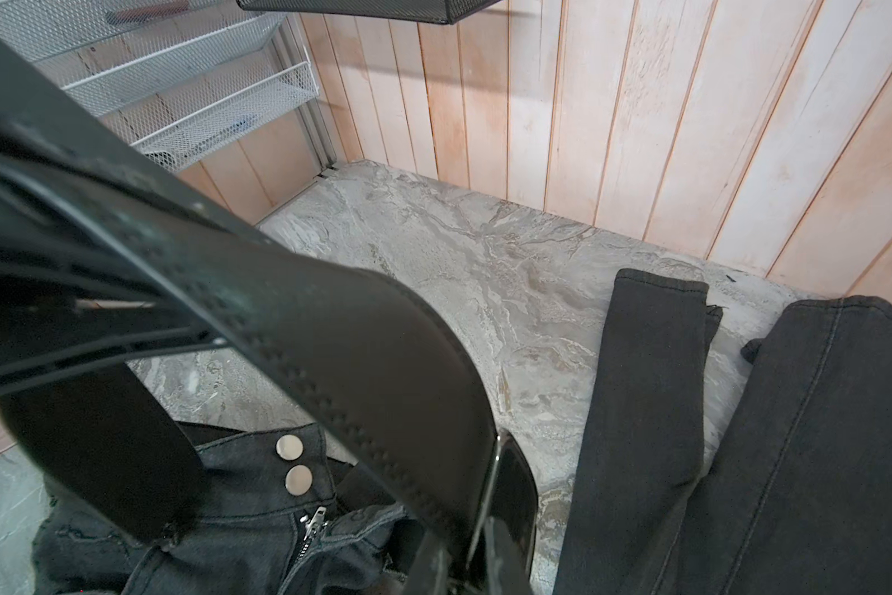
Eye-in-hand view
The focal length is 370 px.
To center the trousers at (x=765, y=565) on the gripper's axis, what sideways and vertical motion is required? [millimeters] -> 205 right, then 165 down
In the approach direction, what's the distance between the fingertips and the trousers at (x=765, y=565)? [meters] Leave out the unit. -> 0.105
